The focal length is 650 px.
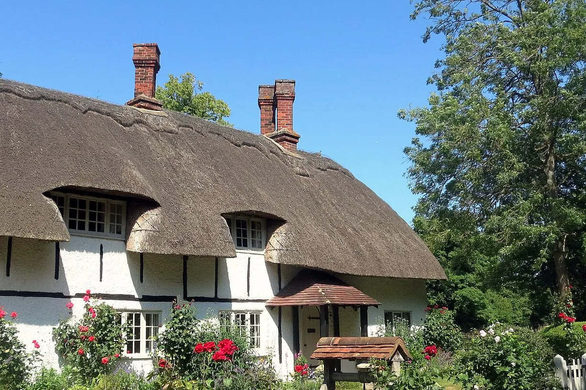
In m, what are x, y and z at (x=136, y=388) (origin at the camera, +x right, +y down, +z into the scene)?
(-3.10, 3.83, 12.44)

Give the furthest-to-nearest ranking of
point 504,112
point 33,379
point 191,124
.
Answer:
1. point 504,112
2. point 191,124
3. point 33,379

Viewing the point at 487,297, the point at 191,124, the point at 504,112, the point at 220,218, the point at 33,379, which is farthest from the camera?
the point at 487,297

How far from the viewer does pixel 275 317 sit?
17006 mm

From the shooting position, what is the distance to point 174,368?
1138cm

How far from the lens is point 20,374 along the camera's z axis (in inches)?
469

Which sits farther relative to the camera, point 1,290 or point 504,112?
point 504,112

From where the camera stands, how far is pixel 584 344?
14.1 m

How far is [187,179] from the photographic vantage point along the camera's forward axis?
51.6ft

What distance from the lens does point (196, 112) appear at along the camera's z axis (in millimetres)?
32843

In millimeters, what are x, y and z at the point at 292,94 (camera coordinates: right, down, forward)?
(-53, -3556, 23501)

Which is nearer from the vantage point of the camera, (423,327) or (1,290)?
(1,290)

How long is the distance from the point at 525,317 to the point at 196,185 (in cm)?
1931

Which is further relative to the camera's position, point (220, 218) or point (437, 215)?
point (437, 215)

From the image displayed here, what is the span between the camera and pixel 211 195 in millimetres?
15637

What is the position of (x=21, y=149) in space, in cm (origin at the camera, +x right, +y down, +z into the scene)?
(-558, -93, 1300)

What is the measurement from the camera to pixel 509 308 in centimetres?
2907

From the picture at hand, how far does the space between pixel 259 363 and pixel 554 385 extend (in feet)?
25.1

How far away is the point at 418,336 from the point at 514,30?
11.2 m

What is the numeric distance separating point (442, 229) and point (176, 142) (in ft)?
39.7

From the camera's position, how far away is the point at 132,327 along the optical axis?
1396cm

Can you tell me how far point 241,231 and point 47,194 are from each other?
17.8 feet

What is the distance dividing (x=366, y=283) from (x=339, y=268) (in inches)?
117
